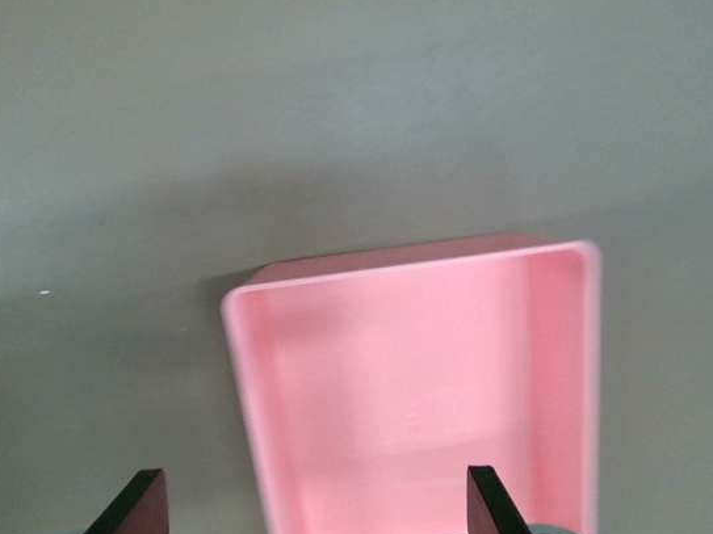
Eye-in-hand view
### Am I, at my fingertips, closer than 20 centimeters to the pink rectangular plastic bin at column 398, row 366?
No

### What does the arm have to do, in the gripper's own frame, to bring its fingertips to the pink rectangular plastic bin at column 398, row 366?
Right by 5.5 centimeters; down by 4.0 centimeters; forward by 28.0 centimeters

